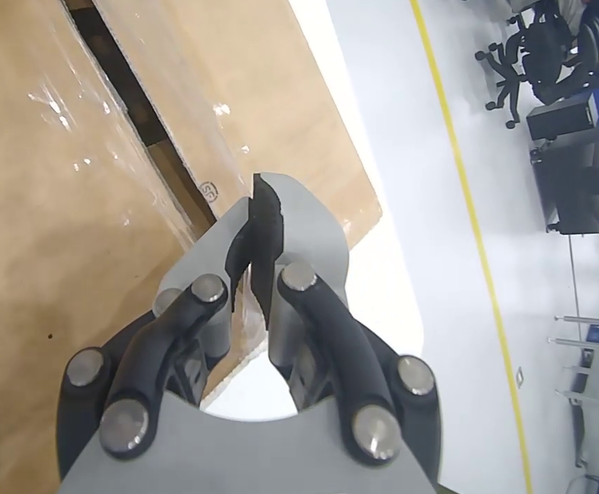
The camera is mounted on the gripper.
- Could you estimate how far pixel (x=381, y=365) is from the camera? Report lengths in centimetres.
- Around 8 cm.
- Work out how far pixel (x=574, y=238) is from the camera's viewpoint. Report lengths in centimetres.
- Around 394 cm.
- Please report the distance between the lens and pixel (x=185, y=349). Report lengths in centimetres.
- Around 8 cm.
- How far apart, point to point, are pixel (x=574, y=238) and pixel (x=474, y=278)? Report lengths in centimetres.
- Around 264 cm.
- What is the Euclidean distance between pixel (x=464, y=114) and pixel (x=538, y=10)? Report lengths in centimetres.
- Around 152 cm.
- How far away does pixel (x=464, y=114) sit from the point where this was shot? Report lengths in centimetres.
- Around 222 cm.
